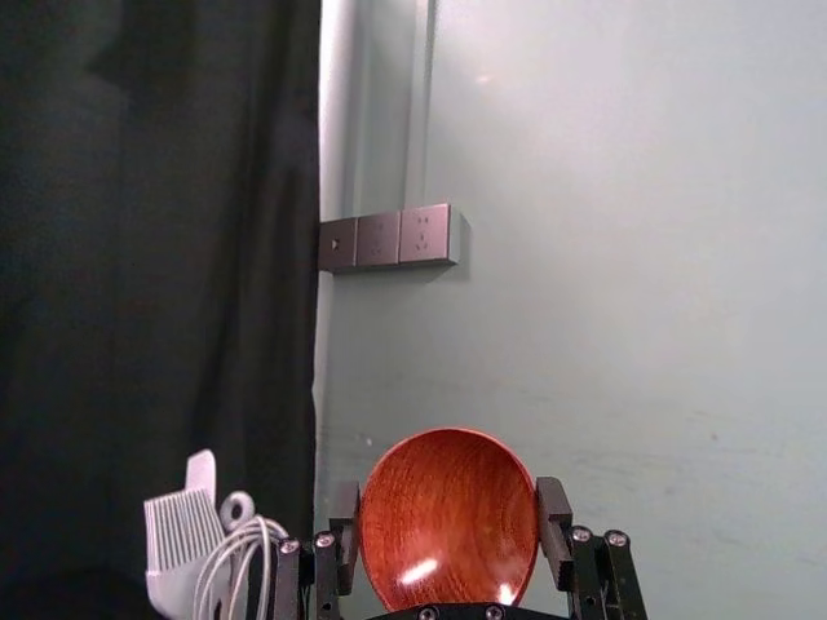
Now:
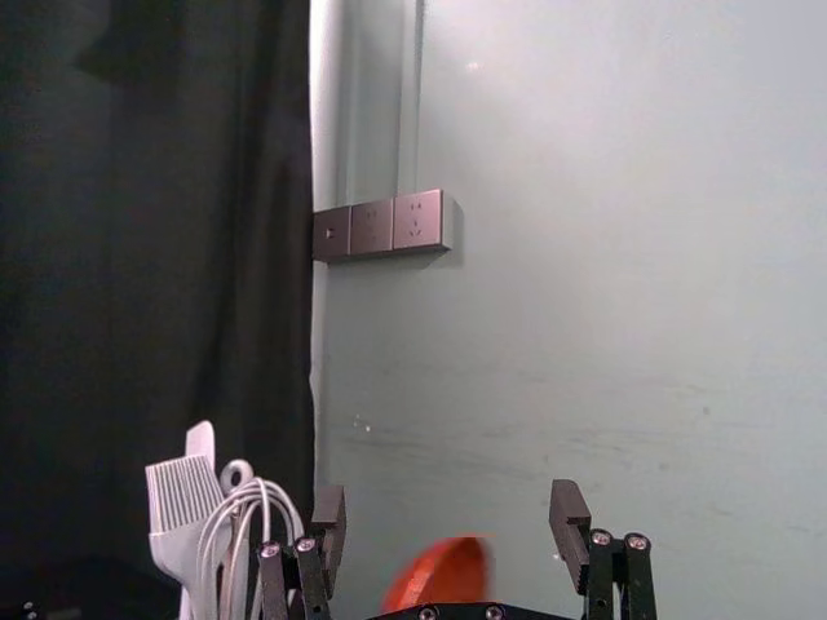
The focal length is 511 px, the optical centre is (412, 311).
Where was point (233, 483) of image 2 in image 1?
[233, 517]
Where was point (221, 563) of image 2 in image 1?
[220, 601]
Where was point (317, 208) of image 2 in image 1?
[323, 218]
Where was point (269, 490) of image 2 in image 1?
[269, 529]
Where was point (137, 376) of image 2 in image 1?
[138, 385]
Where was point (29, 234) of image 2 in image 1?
[33, 240]
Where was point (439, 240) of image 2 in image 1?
[446, 255]
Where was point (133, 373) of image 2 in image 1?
[134, 382]
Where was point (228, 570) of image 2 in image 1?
[226, 610]
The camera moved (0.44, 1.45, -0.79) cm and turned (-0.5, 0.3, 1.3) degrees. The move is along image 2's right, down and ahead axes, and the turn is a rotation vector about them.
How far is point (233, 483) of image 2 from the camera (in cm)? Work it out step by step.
Same point in image 1: (233, 517)
Lens distortion: small
With the camera's turn undone = (233, 517) rotated by (0.5, -0.3, -1.3) degrees = (235, 516)
Shift in y = 516 - 483 = 33 px
Pixels from centre = 516 - 311 = 205 px
Depth = (focal length × move down - pixels from centre × move ahead) / shift = (511 × 1.45 - 205 × (-0.79)) / 33 = (740.95 - (-161.95)) / 33 = 902.9 / 33 = 27.4 cm
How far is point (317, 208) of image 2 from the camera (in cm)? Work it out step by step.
Same point in image 1: (323, 218)
Lens distortion: small
With the camera's turn undone = (323, 218) rotated by (0.5, -0.3, -1.3) degrees = (318, 215)
Shift in y = 215 - 208 = 7 px, too small to triangulate
Depth ≈ 91.6 cm
